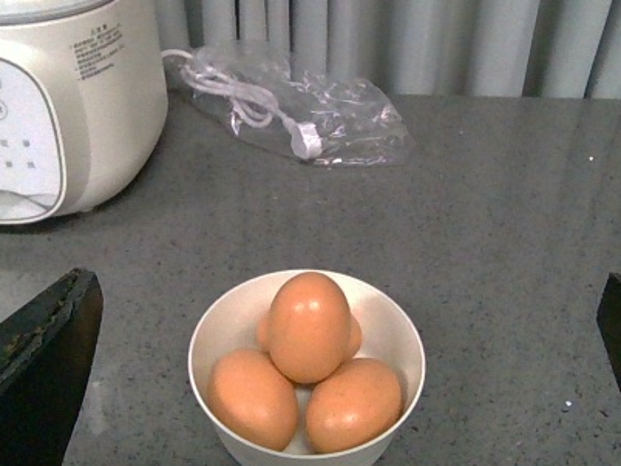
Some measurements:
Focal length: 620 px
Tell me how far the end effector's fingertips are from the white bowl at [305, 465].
Approximately 8.0 inches.
